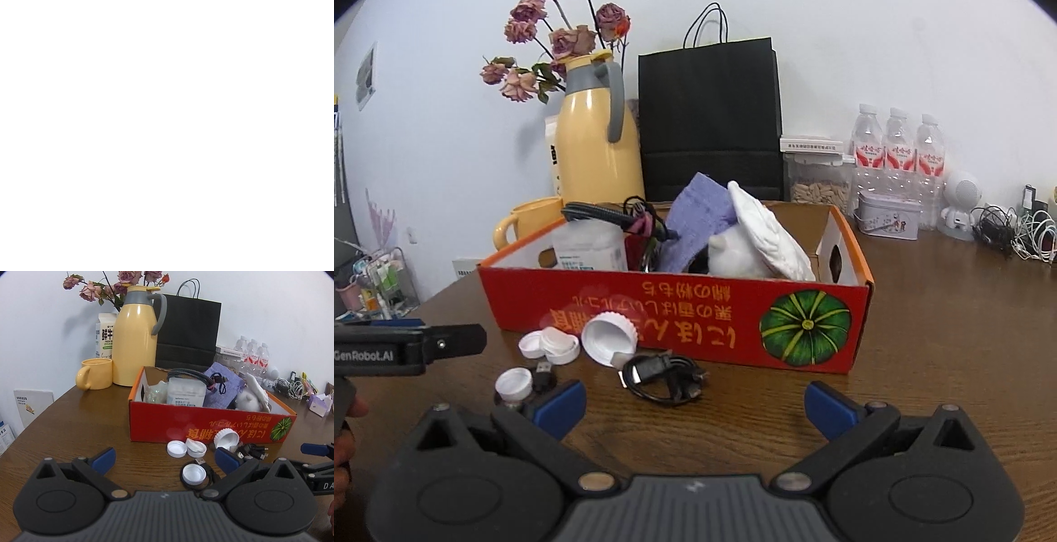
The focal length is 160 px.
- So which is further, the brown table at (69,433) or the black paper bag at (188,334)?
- The black paper bag.
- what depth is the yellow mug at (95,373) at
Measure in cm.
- Around 39 cm.
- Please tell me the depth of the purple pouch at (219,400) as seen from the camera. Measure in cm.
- Around 32 cm.
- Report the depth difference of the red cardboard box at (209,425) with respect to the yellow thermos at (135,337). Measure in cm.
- Around -16 cm.
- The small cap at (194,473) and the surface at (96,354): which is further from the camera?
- The surface at (96,354).
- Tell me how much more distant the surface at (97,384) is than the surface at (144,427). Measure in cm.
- Around 18 cm.
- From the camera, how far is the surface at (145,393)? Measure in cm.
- Around 36 cm.
